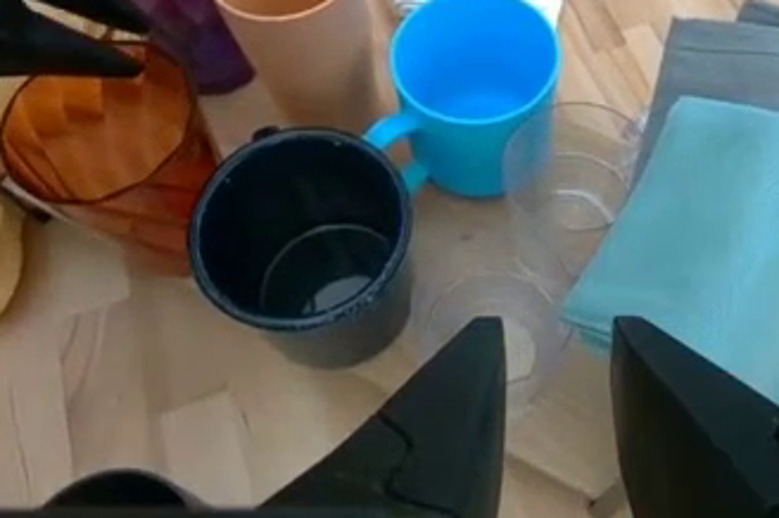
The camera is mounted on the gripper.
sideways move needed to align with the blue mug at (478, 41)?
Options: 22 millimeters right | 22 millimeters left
22 millimeters left
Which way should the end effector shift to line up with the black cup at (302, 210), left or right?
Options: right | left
left
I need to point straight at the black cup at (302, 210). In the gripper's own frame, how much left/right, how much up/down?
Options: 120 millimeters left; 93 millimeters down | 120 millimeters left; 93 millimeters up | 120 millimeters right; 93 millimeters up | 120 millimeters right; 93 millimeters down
120 millimeters left; 93 millimeters down
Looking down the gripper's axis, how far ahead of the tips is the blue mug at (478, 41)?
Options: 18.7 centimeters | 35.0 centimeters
35.0 centimeters
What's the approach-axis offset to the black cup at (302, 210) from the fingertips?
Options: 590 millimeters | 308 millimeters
308 millimeters
